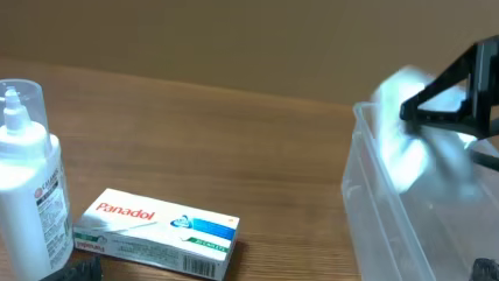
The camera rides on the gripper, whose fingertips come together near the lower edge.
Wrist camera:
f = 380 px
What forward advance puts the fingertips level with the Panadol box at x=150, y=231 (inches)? Roughly 6.2 inches ahead of the tips.
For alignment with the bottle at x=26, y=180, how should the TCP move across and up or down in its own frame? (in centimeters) To center the bottle at x=26, y=180 on the tool axis, the gripper moves 15.4 centimeters to the left and 4.4 centimeters down.
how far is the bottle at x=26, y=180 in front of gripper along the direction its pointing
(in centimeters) About 11.8 centimeters, forward only.
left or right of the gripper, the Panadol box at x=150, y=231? Hmm, left.
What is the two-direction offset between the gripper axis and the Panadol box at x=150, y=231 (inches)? You'd move 4.1 inches to the left and 4.5 inches down.
